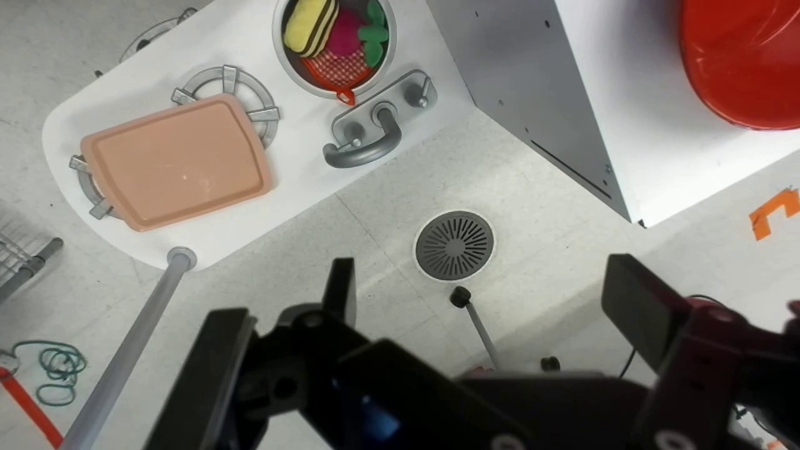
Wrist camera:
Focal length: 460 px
1. Not the length, the width: how wide is the pink tray located at (178, 163) in inches?
Something like 5.9 inches.
2. I need to know which is nearer the camera, the faucet located at (369, 153) or the pink tray located at (178, 163).
That would be the faucet.
3. longest dimension the pink tray located at (178, 163)
Give it in inches.
About 9.1 inches, I think.
